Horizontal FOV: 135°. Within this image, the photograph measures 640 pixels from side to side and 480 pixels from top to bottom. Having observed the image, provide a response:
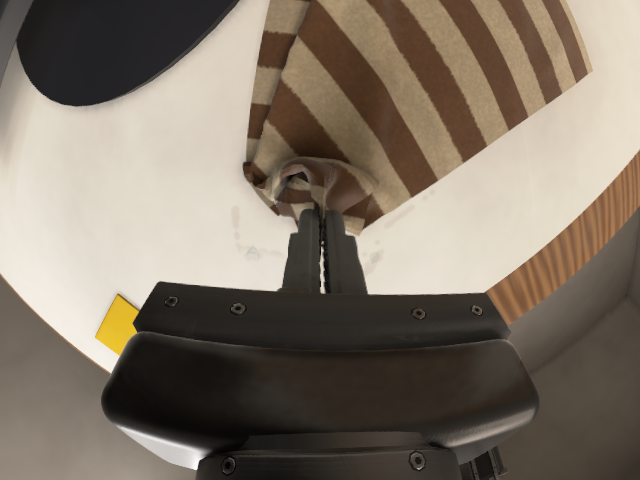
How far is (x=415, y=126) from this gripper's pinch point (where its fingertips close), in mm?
95

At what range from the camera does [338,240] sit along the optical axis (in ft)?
0.417

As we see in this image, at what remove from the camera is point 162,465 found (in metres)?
0.809

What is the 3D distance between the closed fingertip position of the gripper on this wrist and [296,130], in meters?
0.065

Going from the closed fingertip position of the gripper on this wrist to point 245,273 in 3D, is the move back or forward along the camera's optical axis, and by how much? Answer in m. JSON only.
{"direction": "forward", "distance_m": 0.071}

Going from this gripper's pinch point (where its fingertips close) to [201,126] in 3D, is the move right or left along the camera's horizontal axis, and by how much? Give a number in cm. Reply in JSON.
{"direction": "left", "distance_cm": 8.4}

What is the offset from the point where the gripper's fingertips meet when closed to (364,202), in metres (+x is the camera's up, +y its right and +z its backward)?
(0.017, 0.031, -0.025)

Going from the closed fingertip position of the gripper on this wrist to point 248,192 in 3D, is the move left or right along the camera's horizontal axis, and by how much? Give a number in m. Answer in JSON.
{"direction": "left", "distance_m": 0.054}

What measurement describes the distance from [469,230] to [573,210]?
145 mm

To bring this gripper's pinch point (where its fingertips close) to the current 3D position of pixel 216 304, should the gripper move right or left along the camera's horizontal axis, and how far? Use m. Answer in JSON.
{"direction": "left", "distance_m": 0.029}

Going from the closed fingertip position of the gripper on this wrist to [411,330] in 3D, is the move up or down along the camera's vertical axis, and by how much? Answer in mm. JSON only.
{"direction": "down", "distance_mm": 34}

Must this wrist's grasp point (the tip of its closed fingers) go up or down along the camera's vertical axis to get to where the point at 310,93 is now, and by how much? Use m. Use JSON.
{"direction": "up", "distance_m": 0.084}

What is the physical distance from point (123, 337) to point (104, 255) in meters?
0.147

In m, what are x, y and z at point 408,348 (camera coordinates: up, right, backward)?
(-0.028, 0.023, -0.064)

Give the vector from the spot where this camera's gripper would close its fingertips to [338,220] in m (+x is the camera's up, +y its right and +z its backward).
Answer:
(0.001, 0.010, 0.018)

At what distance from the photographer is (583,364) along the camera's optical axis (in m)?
1.551

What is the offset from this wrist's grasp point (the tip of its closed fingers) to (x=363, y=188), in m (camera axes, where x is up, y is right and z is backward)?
(0.023, 0.027, -0.004)

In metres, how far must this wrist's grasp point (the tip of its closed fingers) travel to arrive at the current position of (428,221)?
0.099

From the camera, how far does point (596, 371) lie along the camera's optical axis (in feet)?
4.560

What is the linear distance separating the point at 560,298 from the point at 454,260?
201.7 centimetres
